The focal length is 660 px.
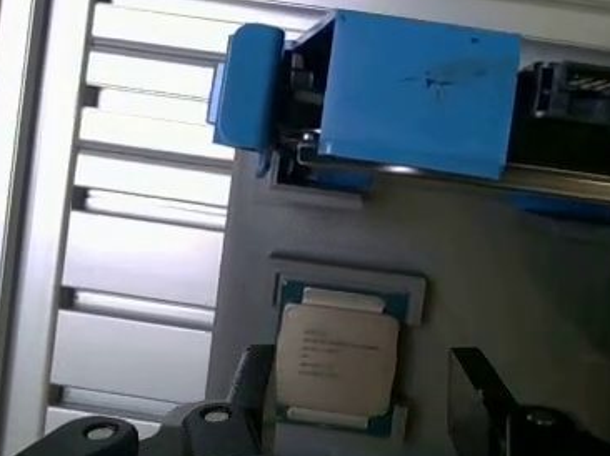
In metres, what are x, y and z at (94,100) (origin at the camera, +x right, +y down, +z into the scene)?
(-0.081, -0.049, 0.250)

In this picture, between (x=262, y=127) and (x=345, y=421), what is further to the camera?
(x=345, y=421)

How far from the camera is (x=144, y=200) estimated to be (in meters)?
0.253

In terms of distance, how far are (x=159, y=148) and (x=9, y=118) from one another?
0.191 ft

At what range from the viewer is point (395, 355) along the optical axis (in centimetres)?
23.5

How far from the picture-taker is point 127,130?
248 mm

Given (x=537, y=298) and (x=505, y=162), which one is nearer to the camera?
(x=505, y=162)

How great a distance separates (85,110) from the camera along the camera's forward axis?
0.249 metres

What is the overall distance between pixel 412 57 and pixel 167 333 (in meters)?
0.193

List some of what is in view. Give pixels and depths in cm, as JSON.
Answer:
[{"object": "grey holder", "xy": [415, 293], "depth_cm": 23.4}]

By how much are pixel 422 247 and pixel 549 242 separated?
0.046 meters

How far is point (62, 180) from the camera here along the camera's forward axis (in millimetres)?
252

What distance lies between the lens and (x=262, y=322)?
24.6 centimetres

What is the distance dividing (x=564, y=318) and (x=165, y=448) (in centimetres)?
18.0

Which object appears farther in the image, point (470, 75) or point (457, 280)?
point (457, 280)

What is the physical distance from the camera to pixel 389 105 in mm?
87

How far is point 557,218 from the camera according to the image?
22.6cm

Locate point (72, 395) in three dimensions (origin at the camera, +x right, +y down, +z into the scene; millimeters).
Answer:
(-92, 66, 266)
